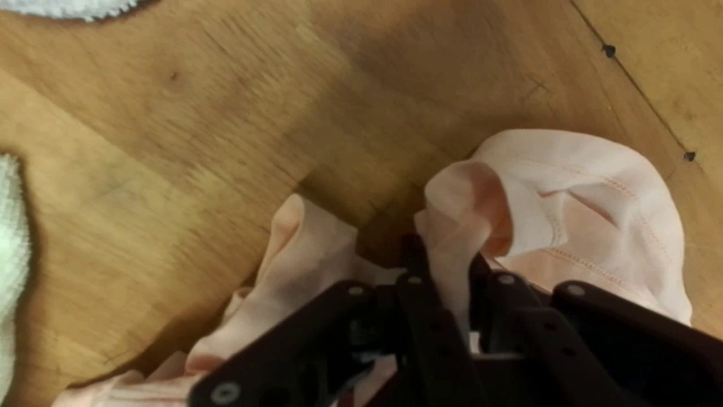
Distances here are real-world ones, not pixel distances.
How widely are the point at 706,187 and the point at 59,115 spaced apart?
0.270m

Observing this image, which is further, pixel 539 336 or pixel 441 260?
pixel 441 260

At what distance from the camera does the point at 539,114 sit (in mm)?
169

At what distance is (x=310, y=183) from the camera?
0.163 meters

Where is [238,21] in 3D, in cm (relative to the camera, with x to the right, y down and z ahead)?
(-4.3, -6.3, 14.2)

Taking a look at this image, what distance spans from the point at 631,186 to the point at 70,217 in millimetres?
214

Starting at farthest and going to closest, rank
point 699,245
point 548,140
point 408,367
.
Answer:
point 699,245
point 548,140
point 408,367

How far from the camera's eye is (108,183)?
5.98 inches

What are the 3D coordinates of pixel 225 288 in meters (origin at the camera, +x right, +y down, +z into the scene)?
(-0.057, 0.035, 0.172)

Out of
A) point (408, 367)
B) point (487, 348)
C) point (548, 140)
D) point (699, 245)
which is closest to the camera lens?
point (408, 367)

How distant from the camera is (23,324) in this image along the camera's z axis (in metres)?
0.164

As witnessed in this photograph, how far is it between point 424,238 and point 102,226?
122 mm

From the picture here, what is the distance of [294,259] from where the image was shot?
0.146 metres

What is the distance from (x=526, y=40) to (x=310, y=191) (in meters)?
0.101

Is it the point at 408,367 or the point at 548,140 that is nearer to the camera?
the point at 408,367

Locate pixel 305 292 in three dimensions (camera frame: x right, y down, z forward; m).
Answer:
(-0.020, 0.030, 0.144)

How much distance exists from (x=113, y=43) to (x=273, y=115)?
0.184 ft

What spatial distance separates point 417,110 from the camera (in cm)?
16.1

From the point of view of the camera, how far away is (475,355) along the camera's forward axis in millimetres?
97

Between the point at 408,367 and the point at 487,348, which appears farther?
the point at 487,348

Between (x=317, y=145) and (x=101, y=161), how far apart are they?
0.077m

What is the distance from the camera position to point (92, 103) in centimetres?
14.3

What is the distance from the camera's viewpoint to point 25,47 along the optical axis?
13.5 centimetres
